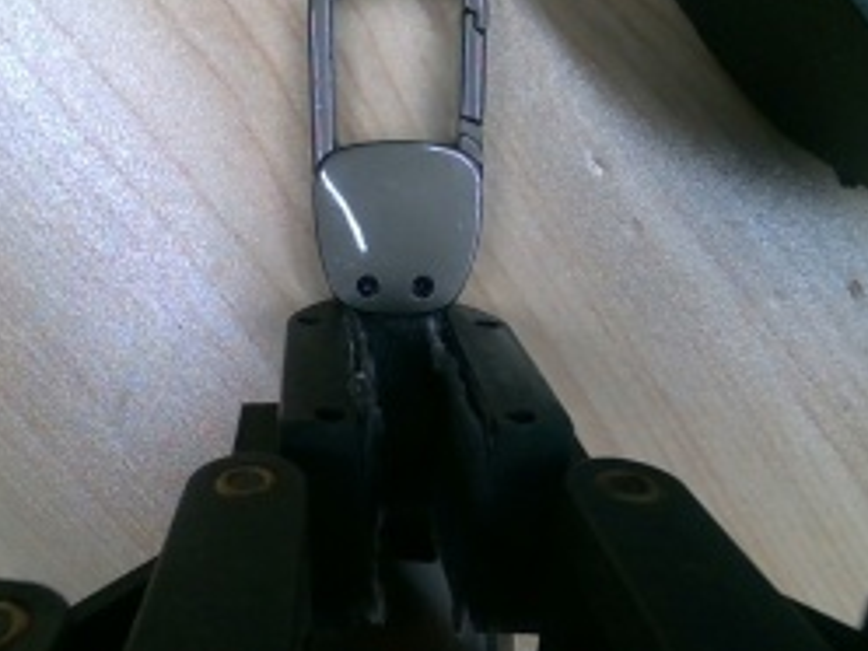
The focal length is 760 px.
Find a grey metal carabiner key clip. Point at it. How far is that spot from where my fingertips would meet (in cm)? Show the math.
Where the fingertips would meet: pixel (388, 383), depth ≈ 11.2 cm
Grey metal carabiner key clip: pixel (397, 190), depth ≈ 7.8 cm
Ahead = object depth - fingertip depth = 7.8 - 11.2 = -3.4 cm
Right of the fingertips ≈ -0.2 cm
Down from the fingertips ≈ -2.2 cm
Straight-line distance = √(ahead² + right² + down²) = √((-3.4)² + (-0.2)² + (-2.2)²) = 4.1 cm
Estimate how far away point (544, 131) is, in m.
0.099
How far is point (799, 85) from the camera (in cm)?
8.4
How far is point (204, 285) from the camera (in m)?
0.105
